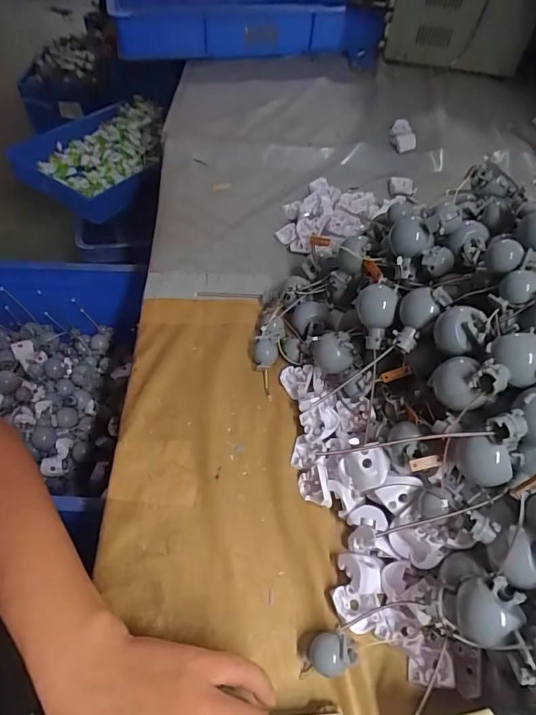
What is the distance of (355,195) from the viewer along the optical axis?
0.644 metres

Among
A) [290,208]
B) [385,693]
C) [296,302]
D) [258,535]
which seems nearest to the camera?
[385,693]

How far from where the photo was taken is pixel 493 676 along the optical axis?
0.969ft

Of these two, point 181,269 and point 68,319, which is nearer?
point 181,269

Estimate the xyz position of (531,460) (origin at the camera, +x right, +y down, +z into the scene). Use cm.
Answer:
(16.9, 6.6, 29.2)

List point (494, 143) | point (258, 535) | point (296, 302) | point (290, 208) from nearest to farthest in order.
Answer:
1. point (258, 535)
2. point (296, 302)
3. point (290, 208)
4. point (494, 143)

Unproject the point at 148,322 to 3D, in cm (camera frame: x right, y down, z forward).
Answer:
(-13.3, -3.9, 50.7)

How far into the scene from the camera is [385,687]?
0.304m

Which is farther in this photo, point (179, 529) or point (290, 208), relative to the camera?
point (290, 208)

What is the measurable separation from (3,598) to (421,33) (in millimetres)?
1189

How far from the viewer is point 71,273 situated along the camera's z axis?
0.838m

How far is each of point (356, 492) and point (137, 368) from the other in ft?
0.823

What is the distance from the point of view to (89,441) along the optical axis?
768 mm

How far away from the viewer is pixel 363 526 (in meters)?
0.348

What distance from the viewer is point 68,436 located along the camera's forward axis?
748 mm

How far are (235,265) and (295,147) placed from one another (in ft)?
1.249

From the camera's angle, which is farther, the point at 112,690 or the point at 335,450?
the point at 335,450

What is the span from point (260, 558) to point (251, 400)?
5.71 inches

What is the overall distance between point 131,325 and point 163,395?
449 mm

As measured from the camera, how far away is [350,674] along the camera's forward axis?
11.97 inches

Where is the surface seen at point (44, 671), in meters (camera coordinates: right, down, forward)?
(-0.120, 0.168, 0.244)

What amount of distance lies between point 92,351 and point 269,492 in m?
0.610

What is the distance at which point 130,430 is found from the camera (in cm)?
42.1
